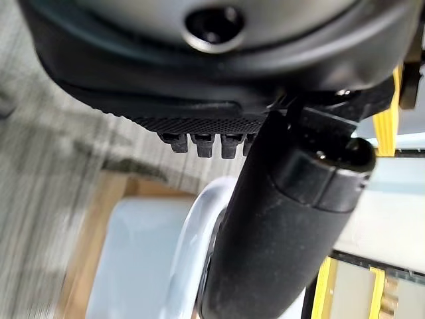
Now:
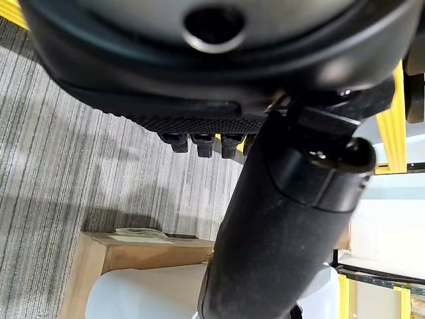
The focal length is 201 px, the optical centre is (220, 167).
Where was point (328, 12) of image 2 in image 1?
on the gripper
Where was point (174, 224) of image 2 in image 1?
[178, 180]
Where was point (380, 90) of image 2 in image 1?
on the gripper
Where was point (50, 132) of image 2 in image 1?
hidden
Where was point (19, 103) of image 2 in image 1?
hidden
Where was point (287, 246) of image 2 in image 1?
on the gripper
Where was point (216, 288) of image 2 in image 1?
on the gripper
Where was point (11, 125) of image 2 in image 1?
hidden
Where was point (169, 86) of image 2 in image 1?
on the gripper
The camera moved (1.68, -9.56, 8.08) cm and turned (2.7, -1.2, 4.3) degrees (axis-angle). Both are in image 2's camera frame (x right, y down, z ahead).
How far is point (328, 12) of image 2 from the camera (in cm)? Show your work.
Same point in image 1: it moves with the camera, so can't triangulate
Estimated depth ≈ 4.0 cm
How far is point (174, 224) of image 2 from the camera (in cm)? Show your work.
Same point in image 1: (178, 180)
Lens distortion: small
Without the rotation = (178, 180) rotated by (-2.7, 1.2, -4.3) degrees = (184, 192)
Parallax in y = 192 - 224 = -32 px
Pixels from centre = 192 - 167 = 25 px
Depth = (focal length · move down - pixels from centre · move ahead) / parallax = (201 · (-9.56) - 25 · 8.08) / (-32) = (-1921.56 - 202) / (-32) = -2123.56 / (-32) = 66.4 cm
